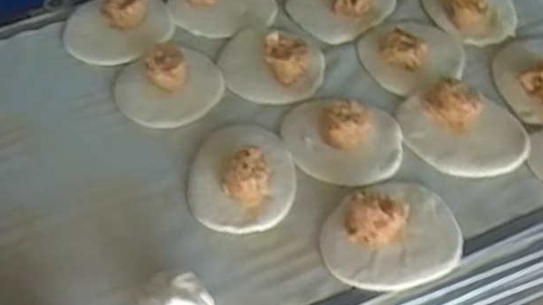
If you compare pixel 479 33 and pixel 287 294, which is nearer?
pixel 287 294

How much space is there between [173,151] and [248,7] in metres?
0.185

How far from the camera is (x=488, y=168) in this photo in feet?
1.964

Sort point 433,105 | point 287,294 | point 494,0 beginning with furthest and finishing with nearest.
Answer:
point 494,0
point 433,105
point 287,294

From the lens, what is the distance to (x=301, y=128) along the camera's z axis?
609 millimetres

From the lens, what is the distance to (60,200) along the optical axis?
580 millimetres

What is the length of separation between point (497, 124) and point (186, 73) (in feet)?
0.901

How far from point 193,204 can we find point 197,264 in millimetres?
52

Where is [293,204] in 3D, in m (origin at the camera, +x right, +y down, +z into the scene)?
(0.017, 0.043, 0.577)

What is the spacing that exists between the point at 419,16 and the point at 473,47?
6.3cm

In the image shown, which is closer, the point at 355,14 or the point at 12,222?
the point at 12,222

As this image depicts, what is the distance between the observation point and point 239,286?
21.25 inches

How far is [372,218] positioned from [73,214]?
0.240 metres

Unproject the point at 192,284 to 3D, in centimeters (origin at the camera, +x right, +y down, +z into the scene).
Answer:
(-5.6, 9.4, 49.6)

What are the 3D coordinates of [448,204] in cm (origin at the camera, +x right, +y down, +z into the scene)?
(14.4, 4.2, 59.1)

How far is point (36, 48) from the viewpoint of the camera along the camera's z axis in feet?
2.226

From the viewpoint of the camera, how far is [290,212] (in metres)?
0.573

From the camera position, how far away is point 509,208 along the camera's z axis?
1.921 feet

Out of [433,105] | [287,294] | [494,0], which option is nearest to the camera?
[287,294]

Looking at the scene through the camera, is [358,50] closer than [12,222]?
No

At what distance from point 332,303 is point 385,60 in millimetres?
231

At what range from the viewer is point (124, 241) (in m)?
0.557

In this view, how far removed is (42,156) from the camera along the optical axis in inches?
23.94
